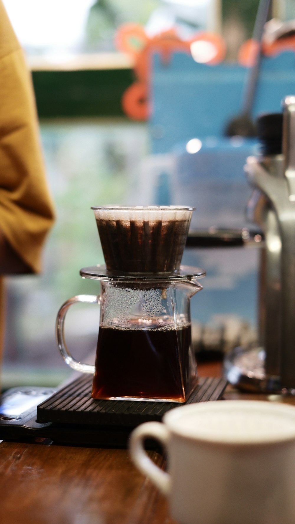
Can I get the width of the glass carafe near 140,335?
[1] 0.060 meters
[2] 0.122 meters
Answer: [2] 0.122 meters
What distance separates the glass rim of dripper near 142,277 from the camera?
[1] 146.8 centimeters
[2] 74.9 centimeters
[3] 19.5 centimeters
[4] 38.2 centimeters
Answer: [2] 74.9 centimeters
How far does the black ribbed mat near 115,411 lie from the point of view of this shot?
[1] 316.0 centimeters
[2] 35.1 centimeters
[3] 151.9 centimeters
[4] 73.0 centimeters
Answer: [4] 73.0 centimeters
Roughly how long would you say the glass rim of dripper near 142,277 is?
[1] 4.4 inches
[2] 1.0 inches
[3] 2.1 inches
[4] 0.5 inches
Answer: [1] 4.4 inches
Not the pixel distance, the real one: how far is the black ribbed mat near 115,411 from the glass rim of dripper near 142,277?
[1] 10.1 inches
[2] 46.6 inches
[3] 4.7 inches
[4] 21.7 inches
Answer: [3] 4.7 inches
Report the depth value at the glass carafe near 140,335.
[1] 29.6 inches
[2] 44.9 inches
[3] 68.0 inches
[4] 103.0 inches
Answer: [1] 29.6 inches
